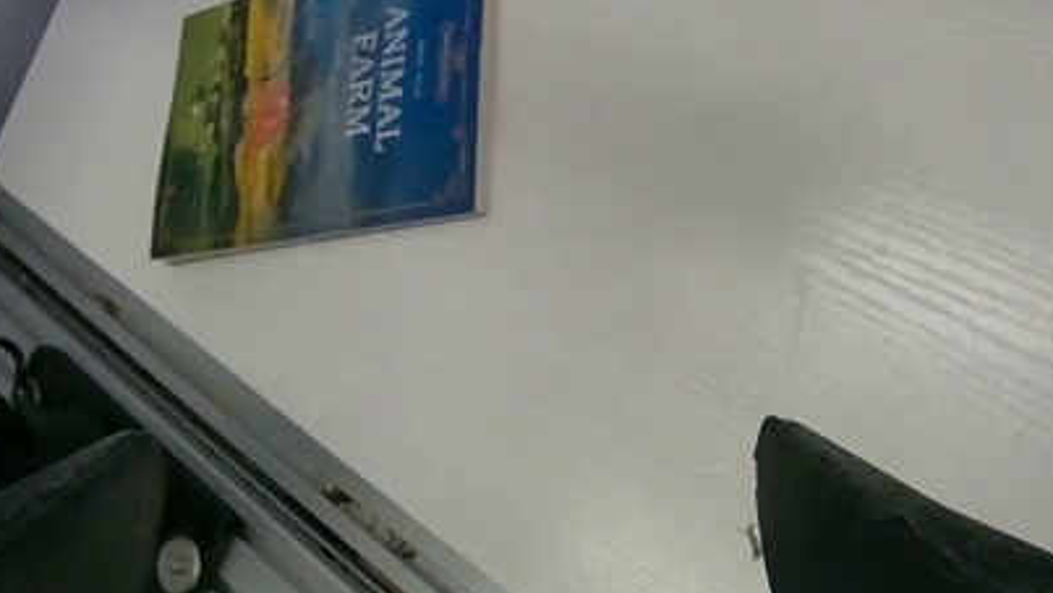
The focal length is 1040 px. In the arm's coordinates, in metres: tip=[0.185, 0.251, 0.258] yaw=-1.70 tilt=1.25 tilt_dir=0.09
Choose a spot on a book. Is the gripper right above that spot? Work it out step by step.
Book: at (333, 87)
Where the gripper would land: (874, 557)
Gap right in the picture ≈ -0.217 m
Gap up in the picture ≈ 0.230 m
Picture right, in the arm's axes = (cos(yaw), sin(yaw)) = (cos(-1.70), sin(-1.70)) = (-0.129, -0.992)
Picture up, in the arm's axes = (-sin(yaw), cos(yaw)) = (0.992, -0.129)
Move = gap right × picture right + gap up × picture up = -0.217 × (-0.129, -0.992) + 0.230 × (0.992, -0.129) = (0.256, 0.186) m
New position = tip + move = (0.185, 0.251) + (0.256, 0.186) = (0.441, 0.437) m
Length of the move = √(0.256² + 0.186²) = 0.316 m
Lined up (within 0.02 m)? 0.316 ≥ 0.02, so no
